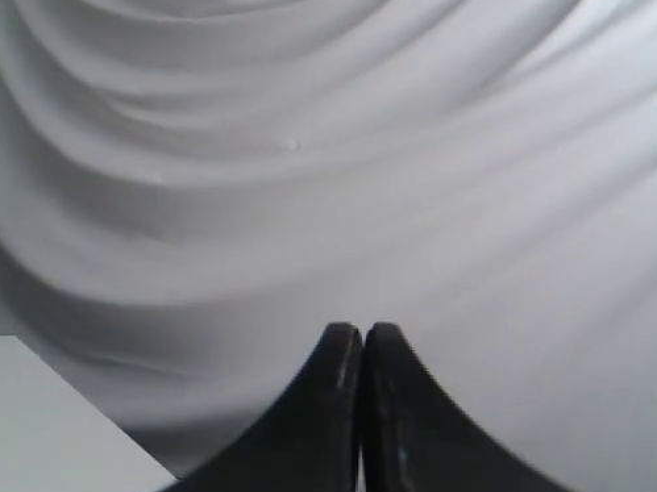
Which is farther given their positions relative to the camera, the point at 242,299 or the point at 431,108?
the point at 242,299

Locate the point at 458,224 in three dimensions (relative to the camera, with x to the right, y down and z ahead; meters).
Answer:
(0.188, -0.031, 0.930)

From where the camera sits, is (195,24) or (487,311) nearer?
(487,311)

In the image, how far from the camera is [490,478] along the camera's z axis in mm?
67

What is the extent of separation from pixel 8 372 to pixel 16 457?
0.765 ft

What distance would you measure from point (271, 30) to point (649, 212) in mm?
666

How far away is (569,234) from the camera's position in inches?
33.86

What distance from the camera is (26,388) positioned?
3.407 ft

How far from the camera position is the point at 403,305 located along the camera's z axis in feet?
3.194

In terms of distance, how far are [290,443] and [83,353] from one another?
135.3 cm

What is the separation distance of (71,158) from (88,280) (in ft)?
0.832

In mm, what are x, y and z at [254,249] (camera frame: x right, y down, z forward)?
(-125, 5, 1110)

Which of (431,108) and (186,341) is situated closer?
(431,108)

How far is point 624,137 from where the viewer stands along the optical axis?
2.724 ft

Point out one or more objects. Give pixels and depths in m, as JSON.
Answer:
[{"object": "table", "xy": [13, 447], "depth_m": 0.885}]

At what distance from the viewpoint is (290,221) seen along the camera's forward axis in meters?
1.075

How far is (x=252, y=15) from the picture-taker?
112.0 cm

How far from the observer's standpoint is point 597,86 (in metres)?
0.848
